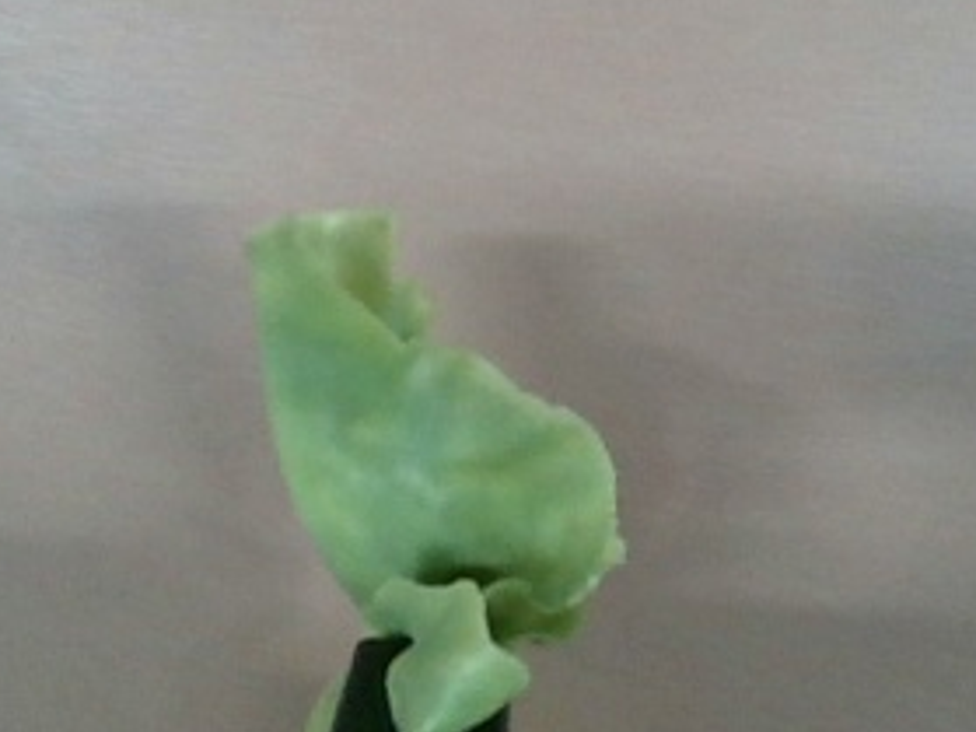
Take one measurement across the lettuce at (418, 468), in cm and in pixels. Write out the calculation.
Actual span ≈ 3.1 cm
Edge pixels: (298, 517), (567, 408)
Apparent span = √((567 - 298)² + (517 - 408)²) = 290 px
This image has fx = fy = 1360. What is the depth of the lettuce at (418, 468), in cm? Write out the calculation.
Distance from the camera = focal length × actual span / apparent span = 1360 × 3.1 / 290 = 14.5 cm
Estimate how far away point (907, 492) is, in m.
0.206
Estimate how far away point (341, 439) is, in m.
0.144
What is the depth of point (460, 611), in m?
0.138
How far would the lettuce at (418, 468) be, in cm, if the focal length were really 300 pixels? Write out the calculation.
Distance from the camera = focal length × actual span / apparent span = 300 × 3.1 / 290 = 3.2 cm
